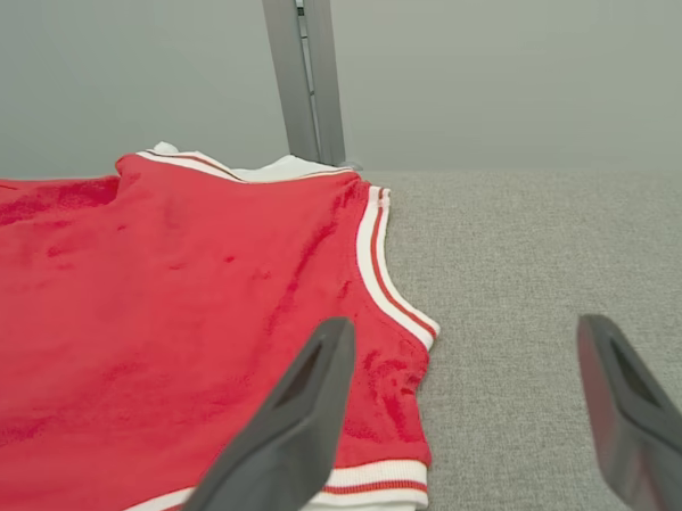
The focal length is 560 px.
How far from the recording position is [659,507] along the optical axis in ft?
0.211

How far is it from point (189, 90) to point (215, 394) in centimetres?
55.9

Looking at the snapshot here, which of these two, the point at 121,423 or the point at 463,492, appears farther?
the point at 121,423

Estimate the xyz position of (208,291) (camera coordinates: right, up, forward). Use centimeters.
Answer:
(-6.1, -1.8, 28.3)

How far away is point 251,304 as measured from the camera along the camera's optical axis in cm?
27.6

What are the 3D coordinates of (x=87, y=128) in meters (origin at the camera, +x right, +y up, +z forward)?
(-0.305, 0.155, 0.759)

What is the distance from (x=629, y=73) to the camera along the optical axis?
2.093 feet

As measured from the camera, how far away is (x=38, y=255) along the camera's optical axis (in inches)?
13.01

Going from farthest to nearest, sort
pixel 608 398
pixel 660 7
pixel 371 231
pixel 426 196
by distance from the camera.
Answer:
pixel 660 7 > pixel 426 196 > pixel 371 231 > pixel 608 398

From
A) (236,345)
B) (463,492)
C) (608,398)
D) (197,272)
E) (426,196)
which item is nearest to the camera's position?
(608,398)

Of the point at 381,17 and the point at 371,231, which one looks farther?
the point at 381,17

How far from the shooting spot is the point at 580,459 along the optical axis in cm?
20.0

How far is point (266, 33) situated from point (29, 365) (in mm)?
515

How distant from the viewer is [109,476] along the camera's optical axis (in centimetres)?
21.0

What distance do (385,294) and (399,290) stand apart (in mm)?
13

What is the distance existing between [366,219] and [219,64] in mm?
430

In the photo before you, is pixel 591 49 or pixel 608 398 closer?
pixel 608 398

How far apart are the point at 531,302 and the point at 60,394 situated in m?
0.211

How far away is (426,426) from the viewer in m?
0.220

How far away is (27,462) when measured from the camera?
21.9 centimetres

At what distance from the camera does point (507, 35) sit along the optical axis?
0.637 m

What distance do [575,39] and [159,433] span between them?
24.23 inches

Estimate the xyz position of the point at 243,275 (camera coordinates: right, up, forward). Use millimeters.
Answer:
(-47, -11, 294)
